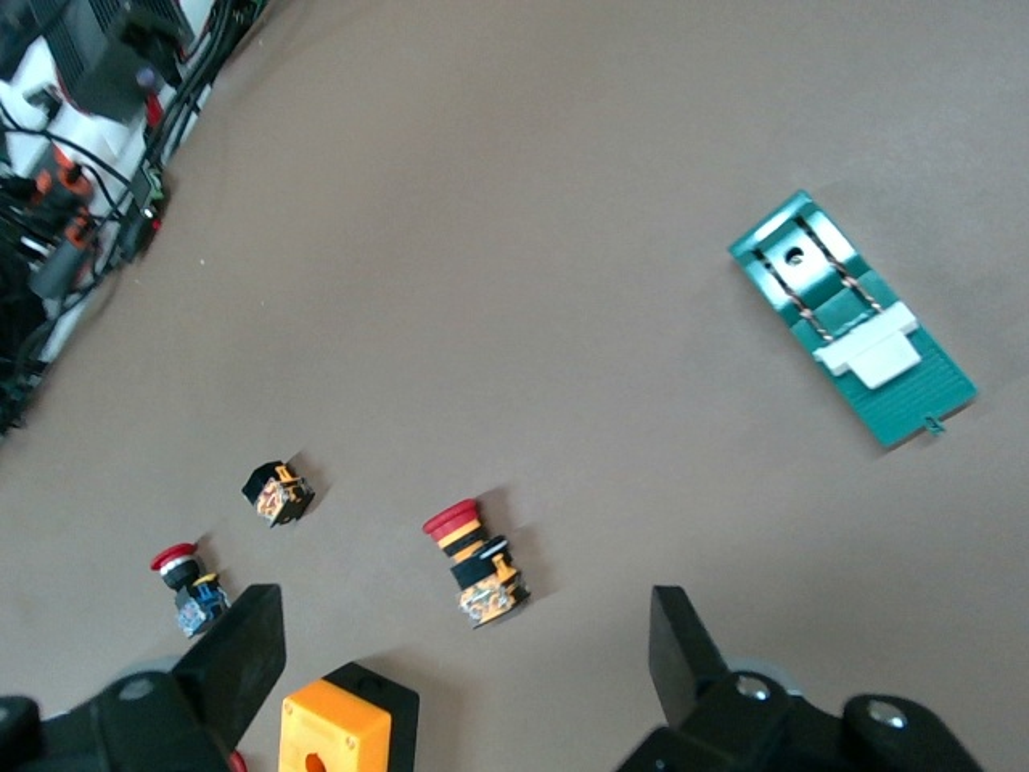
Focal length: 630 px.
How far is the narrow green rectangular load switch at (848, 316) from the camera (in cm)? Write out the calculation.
True size ≈ 12.0 cm
Edge pixels: (768, 217), (940, 430)
Size in pixels = √((940 - 768)² + (430 - 217)²) = 274 px
Depth = focal length · true size / size in pixels = 630 · 12.0 / 274 = 27.6 cm
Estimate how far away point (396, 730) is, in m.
0.43
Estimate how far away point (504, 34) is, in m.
0.40
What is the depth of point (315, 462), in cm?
49.4
